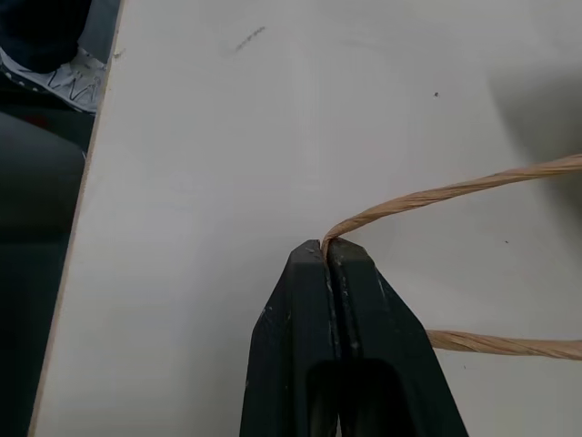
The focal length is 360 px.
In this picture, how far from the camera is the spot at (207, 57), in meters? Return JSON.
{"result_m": 0.127}

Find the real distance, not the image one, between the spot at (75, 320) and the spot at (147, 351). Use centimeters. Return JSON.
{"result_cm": 1.9}

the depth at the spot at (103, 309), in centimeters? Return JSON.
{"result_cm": 9.2}

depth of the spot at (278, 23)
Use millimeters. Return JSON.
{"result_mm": 138}

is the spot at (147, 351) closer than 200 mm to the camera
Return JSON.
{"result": true}

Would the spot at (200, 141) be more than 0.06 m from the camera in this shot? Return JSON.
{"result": true}

